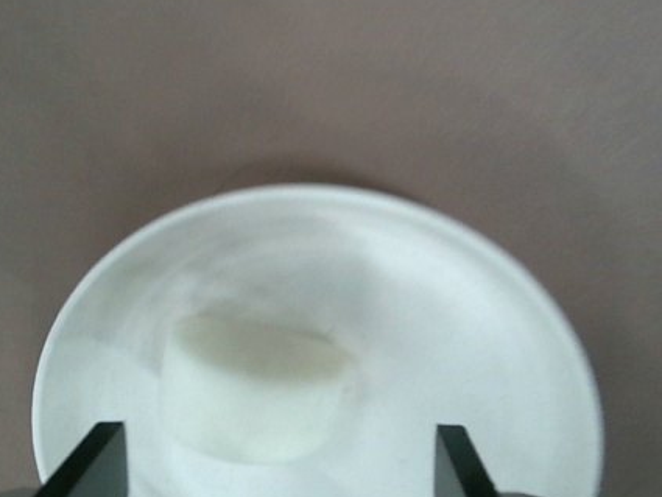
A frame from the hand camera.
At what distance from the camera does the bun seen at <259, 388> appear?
20.7 centimetres
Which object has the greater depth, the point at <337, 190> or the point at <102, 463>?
The point at <337, 190>
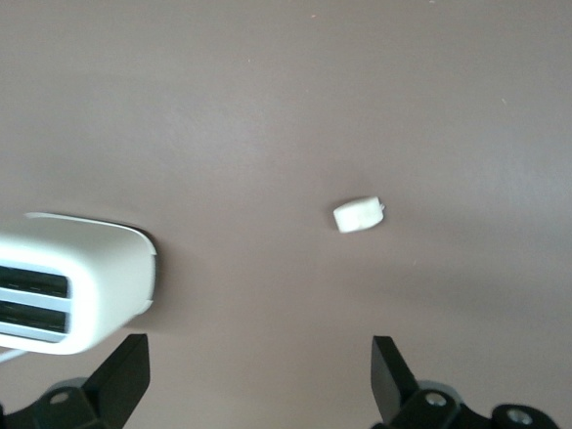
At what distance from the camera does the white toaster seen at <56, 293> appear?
42.4 centimetres
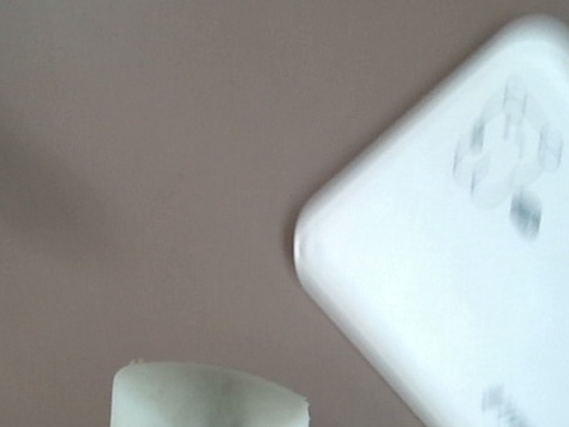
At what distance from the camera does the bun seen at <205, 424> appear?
15.9 centimetres
